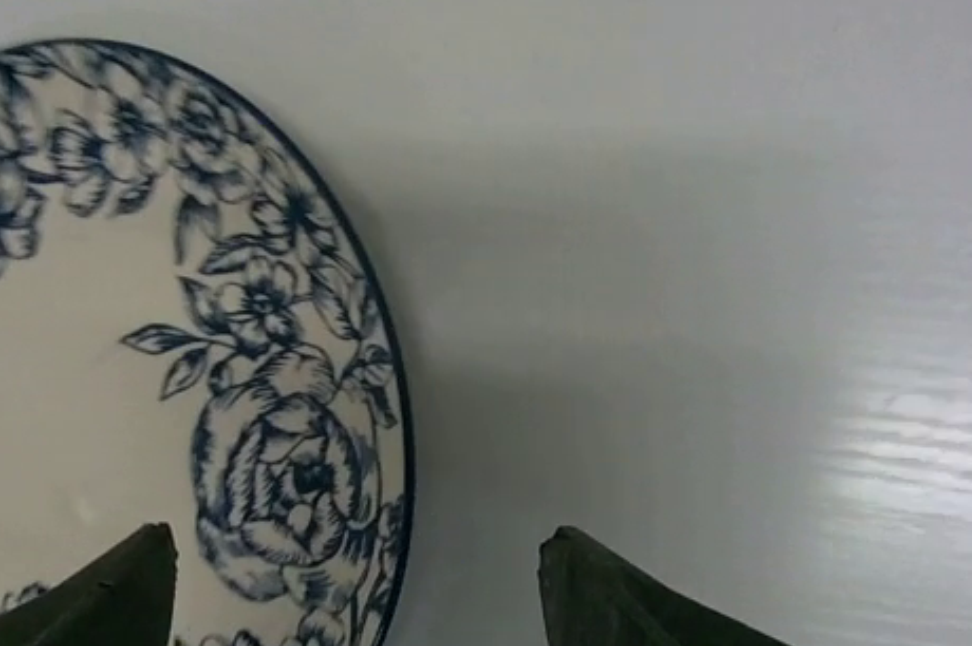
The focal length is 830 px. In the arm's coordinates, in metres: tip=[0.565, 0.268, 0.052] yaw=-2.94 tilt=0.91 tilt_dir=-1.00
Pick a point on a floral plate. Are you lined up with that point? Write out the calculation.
Floral plate: pixel (64, 433)
Going straight down, the gripper lands at: (461, 504)
Offset right in the picture ≈ -0.120 m
Offset up in the picture ≈ 0.016 m
Picture right, in the arm's axes = (cos(yaw), sin(yaw)) = (cos(-2.94), sin(-2.94)) = (-0.980, -0.200)
Picture up, in the arm's axes = (-sin(yaw), cos(yaw)) = (0.200, -0.980)
Move = offset right × picture right + offset up × picture up = -0.120 × (-0.980, -0.200) + 0.016 × (0.200, -0.980) = (0.121, 0.008) m
Target = tip + move = (0.565, 0.268) + (0.121, 0.008) = (0.686, 0.276) m
Distance to move = √(0.121² + 0.008²) = 0.121 m
Lined up (within 0.02 m)? 0.121 ≥ 0.02, so no
